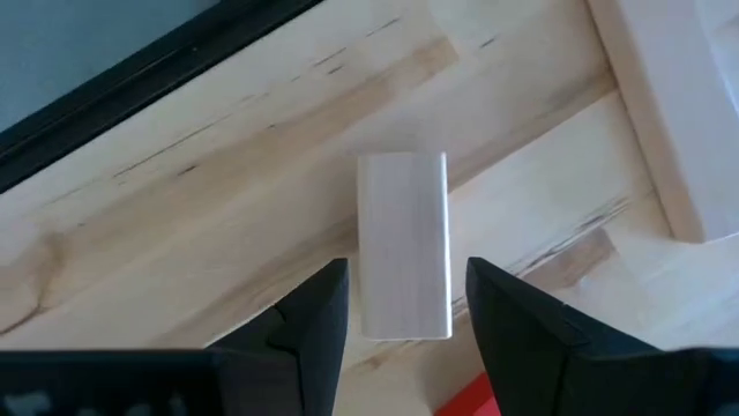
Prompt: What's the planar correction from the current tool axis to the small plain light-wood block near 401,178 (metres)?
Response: left: 0.003 meters, up: 0.022 meters

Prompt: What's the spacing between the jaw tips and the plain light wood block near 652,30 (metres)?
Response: 0.130 meters

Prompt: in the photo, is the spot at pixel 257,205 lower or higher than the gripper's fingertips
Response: higher

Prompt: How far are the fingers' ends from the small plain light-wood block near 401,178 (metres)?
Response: 0.032 meters

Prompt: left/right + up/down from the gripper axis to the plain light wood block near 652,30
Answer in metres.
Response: right: 0.093 meters, up: 0.069 meters

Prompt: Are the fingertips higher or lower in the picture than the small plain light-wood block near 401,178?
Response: lower

